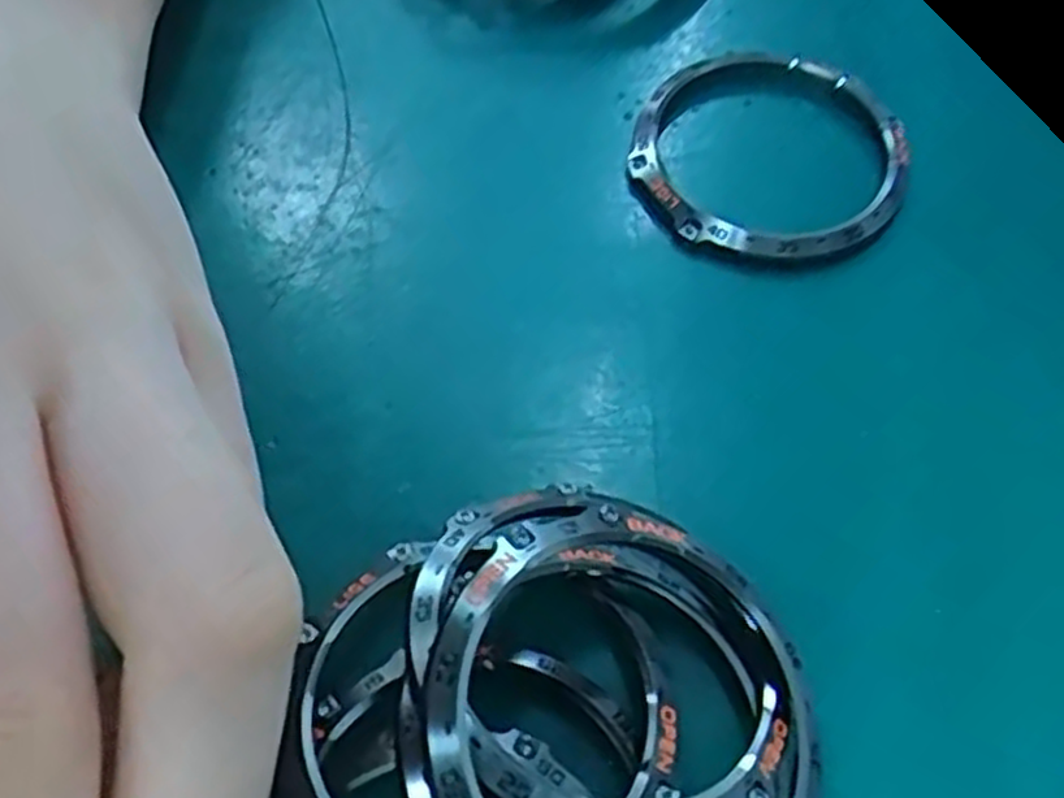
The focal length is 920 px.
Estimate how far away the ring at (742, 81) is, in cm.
15.6
